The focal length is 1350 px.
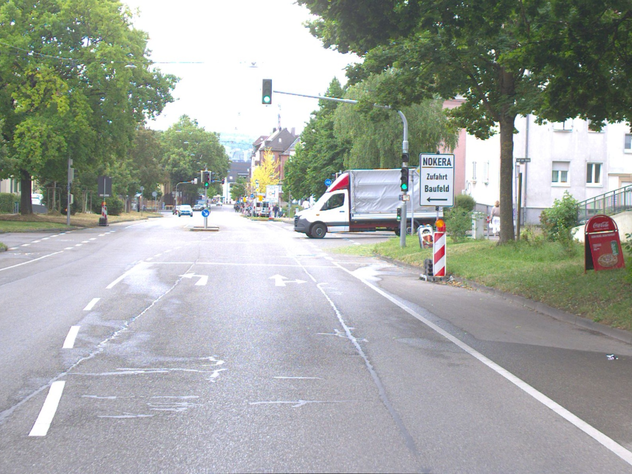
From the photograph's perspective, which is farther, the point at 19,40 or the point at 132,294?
the point at 19,40

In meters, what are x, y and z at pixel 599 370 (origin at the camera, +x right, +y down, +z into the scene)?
(2.89, 1.35, 13.82)

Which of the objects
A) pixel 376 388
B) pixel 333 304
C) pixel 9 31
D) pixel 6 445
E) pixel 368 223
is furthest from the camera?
pixel 9 31

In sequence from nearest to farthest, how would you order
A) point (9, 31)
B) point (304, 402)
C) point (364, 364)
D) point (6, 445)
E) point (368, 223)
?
point (6, 445)
point (304, 402)
point (364, 364)
point (368, 223)
point (9, 31)

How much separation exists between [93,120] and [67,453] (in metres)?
63.6

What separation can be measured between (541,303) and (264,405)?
41.0 ft

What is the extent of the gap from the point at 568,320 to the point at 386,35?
18.0 feet

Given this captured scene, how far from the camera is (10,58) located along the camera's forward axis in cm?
7051

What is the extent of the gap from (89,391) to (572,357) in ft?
18.9

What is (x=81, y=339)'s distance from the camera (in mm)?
16772

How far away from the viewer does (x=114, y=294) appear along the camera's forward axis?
2613cm

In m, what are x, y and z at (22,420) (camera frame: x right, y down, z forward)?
(-2.21, 1.37, 10.19)

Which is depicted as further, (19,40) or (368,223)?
(19,40)

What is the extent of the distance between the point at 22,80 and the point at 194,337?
64785 mm

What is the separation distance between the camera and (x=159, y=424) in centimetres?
1005

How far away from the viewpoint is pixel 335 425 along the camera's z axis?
33.1ft

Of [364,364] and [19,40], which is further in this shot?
[19,40]

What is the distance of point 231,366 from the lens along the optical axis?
1420 cm

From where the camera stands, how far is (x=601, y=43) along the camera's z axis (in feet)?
90.5

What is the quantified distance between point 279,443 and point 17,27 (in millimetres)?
62477

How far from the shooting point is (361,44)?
73.4ft

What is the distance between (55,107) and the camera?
7661 cm

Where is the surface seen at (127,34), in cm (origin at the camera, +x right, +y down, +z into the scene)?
(-986, -1056, 7092)
